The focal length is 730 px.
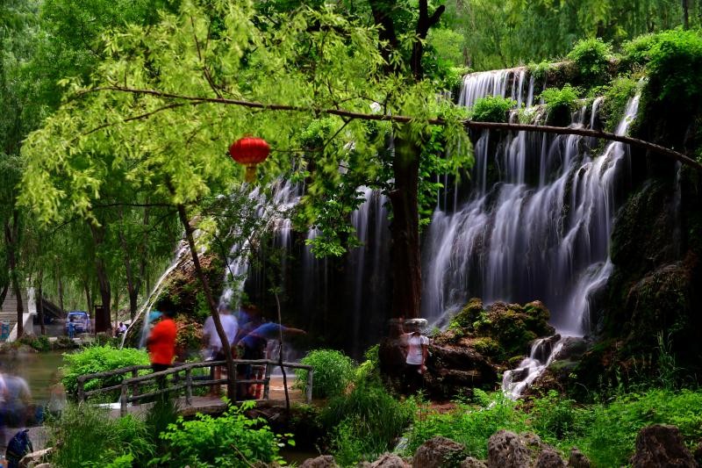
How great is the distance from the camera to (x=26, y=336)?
32.7 metres

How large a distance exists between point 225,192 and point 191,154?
6.32m

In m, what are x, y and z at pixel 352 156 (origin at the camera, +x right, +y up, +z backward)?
(0.01, 0.82, -7.76)

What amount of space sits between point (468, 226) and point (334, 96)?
13.7m

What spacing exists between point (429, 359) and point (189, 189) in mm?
7287

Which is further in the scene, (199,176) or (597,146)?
(597,146)

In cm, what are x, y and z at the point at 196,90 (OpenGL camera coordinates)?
(-117, 110, -557)

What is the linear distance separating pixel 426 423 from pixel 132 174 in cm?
452

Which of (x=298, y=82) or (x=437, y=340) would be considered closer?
(x=298, y=82)

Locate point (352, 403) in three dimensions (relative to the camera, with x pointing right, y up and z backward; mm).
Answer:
(19, -2495, -10773)

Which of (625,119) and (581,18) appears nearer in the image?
(581,18)

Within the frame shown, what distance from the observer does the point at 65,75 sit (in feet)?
68.0

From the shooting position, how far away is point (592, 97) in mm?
19797

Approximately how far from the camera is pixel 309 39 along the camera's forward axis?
6.37m

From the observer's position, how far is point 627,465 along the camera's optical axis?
6195 millimetres

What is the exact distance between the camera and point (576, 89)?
820 inches

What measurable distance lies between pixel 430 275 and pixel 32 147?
14443 millimetres

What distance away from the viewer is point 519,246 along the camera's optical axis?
17609mm

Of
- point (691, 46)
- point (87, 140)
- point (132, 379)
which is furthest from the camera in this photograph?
point (691, 46)

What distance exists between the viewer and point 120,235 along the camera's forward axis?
22688mm

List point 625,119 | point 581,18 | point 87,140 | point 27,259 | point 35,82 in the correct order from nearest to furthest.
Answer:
point 87,140 → point 581,18 → point 625,119 → point 35,82 → point 27,259

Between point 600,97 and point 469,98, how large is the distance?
555 centimetres

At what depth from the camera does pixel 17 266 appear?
3056 cm
